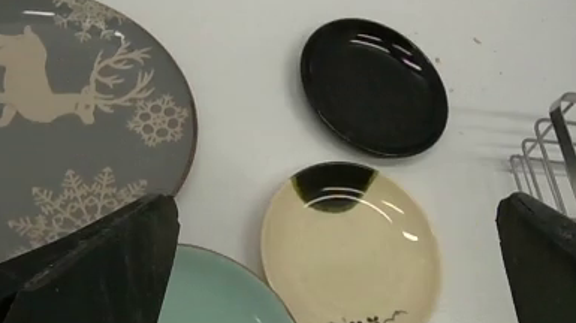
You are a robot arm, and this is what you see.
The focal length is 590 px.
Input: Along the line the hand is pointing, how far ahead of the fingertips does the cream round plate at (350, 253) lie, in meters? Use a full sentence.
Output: Counting only the direction the gripper points, the cream round plate at (350, 253) is ahead of the jaw tips by 0.138m.
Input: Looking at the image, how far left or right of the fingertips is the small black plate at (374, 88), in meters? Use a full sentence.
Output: The lateral move that lines the hand up with the small black plate at (374, 88) is 0.020m to the right.
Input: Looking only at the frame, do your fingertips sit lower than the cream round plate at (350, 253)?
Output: No.
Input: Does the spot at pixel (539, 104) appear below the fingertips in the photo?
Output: No.
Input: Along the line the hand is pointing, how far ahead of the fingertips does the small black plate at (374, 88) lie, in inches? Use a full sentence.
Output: In the pointing direction, the distance still to close between the jaws and the small black plate at (374, 88) is 11.9in.
